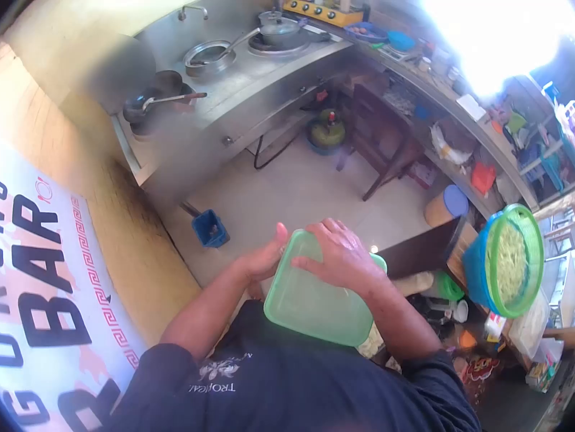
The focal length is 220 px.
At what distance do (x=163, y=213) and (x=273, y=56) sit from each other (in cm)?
107.6

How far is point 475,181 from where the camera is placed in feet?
3.559

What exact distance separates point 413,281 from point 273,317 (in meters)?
0.511

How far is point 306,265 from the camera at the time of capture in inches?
14.12

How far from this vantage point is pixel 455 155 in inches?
40.79

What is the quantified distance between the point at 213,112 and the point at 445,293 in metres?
1.145

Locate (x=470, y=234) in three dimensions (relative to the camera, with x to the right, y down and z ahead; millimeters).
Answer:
(465, 48, 425)

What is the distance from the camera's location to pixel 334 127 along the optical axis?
143.6cm

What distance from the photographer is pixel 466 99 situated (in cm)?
81.8

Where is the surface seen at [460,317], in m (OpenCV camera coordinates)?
(0.555, 0.325, 0.496)

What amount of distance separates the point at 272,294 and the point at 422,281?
519 mm

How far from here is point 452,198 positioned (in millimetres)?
1192

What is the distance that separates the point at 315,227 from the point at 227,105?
2.646 ft

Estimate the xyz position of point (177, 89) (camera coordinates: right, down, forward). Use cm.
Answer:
(-52.7, -60.5, 84.4)

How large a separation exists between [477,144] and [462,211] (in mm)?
477

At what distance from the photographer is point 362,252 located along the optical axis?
1.089 ft

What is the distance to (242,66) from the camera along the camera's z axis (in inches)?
40.63

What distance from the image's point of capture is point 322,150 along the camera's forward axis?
5.187 ft
